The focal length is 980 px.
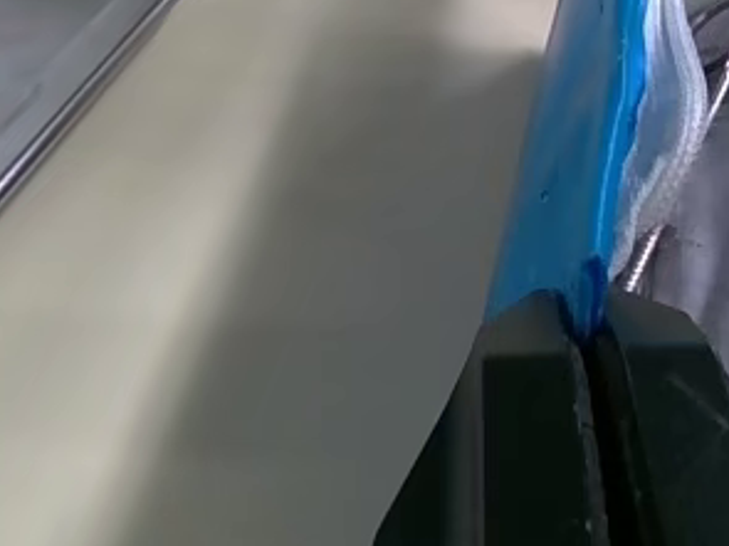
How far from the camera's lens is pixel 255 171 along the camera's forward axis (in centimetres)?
22.0

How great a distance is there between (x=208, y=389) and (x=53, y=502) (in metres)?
0.030

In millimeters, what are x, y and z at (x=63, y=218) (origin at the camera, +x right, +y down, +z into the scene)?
(-61, -11, 208)

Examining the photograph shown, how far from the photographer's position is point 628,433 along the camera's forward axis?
7.0 cm

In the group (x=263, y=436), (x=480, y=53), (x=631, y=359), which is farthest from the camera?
(x=480, y=53)

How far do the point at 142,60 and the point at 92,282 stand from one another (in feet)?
0.274

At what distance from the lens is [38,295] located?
190 millimetres

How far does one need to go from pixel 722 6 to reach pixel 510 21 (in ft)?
0.257

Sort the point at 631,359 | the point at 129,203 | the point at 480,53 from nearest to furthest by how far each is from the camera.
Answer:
the point at 631,359, the point at 129,203, the point at 480,53

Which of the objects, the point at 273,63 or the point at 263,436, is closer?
the point at 263,436

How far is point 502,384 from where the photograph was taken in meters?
0.073

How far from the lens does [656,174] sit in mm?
122

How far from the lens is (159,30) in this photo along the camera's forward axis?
261 mm

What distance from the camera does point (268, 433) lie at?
0.165 meters

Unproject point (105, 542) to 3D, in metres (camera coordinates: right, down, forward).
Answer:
(-0.038, 0.040, 0.151)

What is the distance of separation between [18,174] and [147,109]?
42mm

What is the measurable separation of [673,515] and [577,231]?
0.115ft

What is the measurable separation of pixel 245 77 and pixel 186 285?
0.253 feet

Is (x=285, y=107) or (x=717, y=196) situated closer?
(x=717, y=196)

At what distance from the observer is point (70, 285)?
19.2 cm

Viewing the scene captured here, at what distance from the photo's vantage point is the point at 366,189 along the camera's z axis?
0.705 feet

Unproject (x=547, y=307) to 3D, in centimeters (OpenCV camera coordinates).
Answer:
(1.6, 0.3, 8.5)
